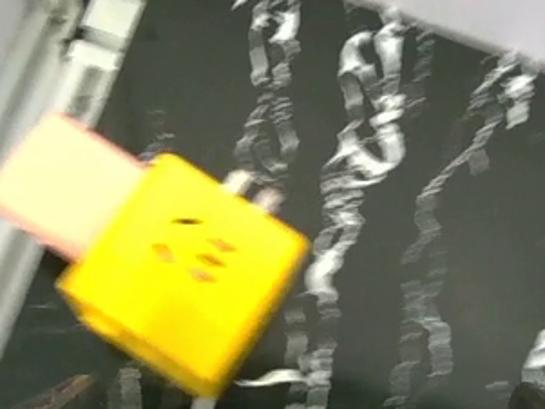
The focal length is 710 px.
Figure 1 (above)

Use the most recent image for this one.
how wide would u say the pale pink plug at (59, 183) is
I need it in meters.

0.042 m.

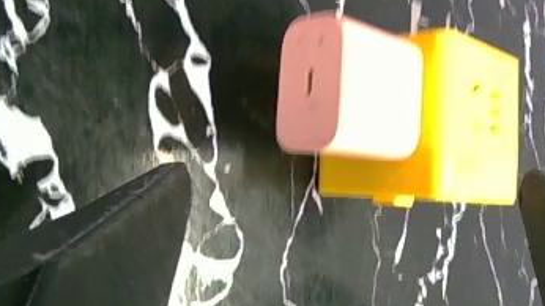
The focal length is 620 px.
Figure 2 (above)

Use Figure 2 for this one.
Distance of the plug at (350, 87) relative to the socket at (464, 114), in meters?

0.053 m.

